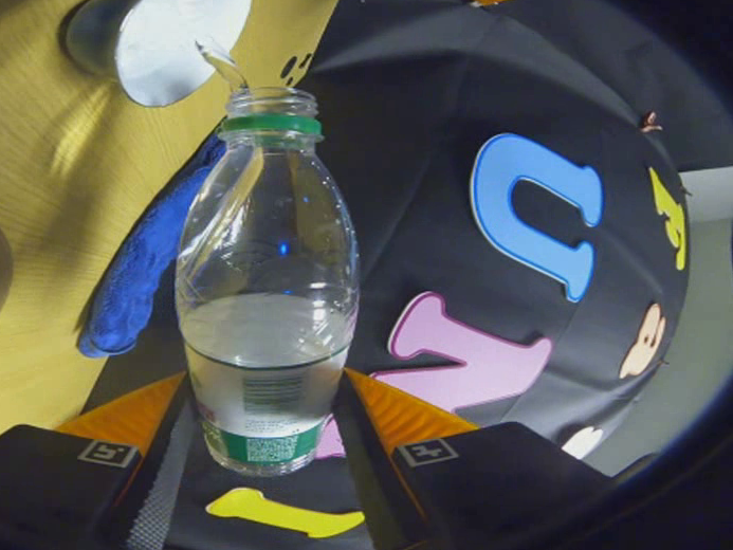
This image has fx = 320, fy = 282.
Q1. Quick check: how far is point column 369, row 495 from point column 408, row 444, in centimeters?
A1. approx. 2.3 cm

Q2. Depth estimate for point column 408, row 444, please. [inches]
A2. approx. 3.3 in

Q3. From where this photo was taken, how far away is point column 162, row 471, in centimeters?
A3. approx. 6.1 cm

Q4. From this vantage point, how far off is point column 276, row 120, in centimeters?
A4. approx. 9.1 cm

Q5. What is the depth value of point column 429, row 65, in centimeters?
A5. approx. 46.1 cm

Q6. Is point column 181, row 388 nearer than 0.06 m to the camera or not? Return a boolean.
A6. false

